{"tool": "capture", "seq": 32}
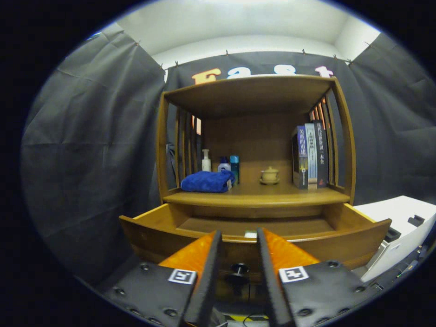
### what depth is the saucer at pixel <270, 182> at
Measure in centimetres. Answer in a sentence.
The saucer at pixel <270, 182> sits 60.3 centimetres from the camera.

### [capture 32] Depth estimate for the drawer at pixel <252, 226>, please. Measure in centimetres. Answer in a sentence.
The drawer at pixel <252, 226> appears at a camera distance of 44.9 centimetres.

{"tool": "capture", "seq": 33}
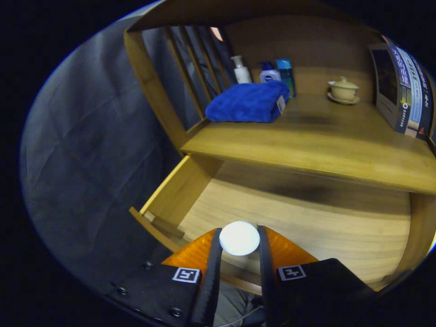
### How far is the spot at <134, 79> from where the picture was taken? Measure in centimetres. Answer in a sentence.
The estimated depth of the spot at <134, 79> from the camera is 62.7 centimetres.

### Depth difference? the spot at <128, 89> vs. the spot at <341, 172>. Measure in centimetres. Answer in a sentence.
From the camera, the spot at <128, 89> is more distant than the spot at <341, 172> by 44.3 centimetres.

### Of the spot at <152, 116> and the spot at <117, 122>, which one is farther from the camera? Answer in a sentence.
Of the spot at <117, 122> and the spot at <152, 116>, the one with the larger depth is the spot at <152, 116>.

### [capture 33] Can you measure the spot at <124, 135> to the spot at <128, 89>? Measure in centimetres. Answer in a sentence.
The spot at <124, 135> and the spot at <128, 89> sit about 29.9 centimetres from each other.

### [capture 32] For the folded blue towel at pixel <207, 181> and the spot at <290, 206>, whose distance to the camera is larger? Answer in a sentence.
Ranking the folded blue towel at pixel <207, 181> and the spot at <290, 206> by depth, the farther comes out as the folded blue towel at pixel <207, 181>.

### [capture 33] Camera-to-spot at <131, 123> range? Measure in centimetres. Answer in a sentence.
The spot at <131, 123> appears at a camera distance of 69.5 centimetres.

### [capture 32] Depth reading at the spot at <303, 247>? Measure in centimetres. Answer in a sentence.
Looking through the camera, the spot at <303, 247> is about 13.3 centimetres away.

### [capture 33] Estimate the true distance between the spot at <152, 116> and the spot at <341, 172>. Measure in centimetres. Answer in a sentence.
The distance separating the spot at <152, 116> and the spot at <341, 172> is roughly 90.2 centimetres.

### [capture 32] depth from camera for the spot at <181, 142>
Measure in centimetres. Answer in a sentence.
The distance between the lens and the spot at <181, 142> is 62.2 centimetres.

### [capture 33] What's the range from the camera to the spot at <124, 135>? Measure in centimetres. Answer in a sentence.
Along the camera's viewing axis, the spot at <124, 135> is 66.7 centimetres out.

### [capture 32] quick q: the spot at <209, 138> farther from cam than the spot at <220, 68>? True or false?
false

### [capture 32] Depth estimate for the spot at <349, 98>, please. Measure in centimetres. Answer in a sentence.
The spot at <349, 98> sits 85.9 centimetres from the camera.

